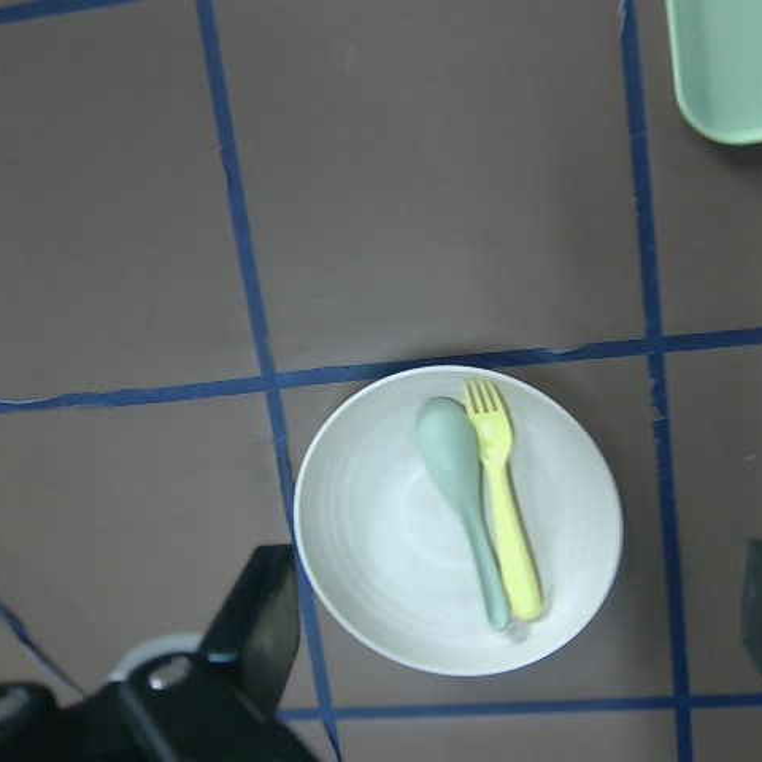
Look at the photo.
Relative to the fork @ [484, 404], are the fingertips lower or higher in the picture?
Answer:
The fingertips are lower in the picture.
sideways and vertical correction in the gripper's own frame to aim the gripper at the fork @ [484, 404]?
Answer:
It's 0.5 cm to the left and 3.8 cm down in the gripper's frame.
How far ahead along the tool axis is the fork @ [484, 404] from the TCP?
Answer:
It's 29.2 cm.
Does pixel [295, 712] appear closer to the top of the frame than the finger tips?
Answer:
No.
